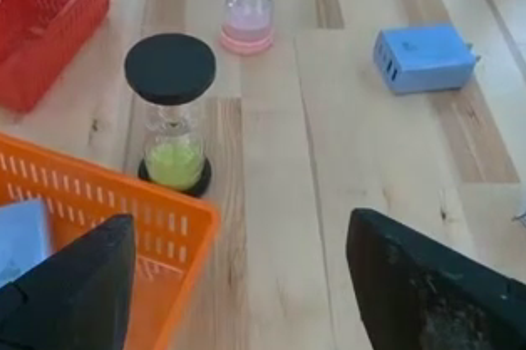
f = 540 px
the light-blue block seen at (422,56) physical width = 5 cm
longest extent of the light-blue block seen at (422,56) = 7 cm
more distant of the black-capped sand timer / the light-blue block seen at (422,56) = the light-blue block
